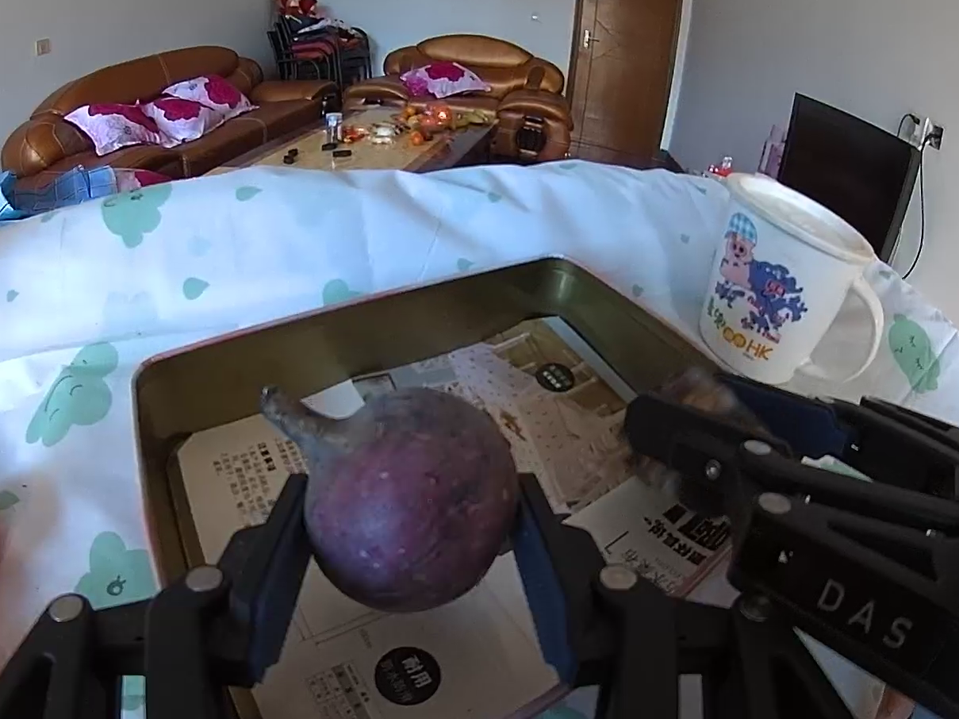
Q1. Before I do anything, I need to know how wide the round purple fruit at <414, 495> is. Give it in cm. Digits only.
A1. 4.3

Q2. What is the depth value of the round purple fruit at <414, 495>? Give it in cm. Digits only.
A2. 8.5

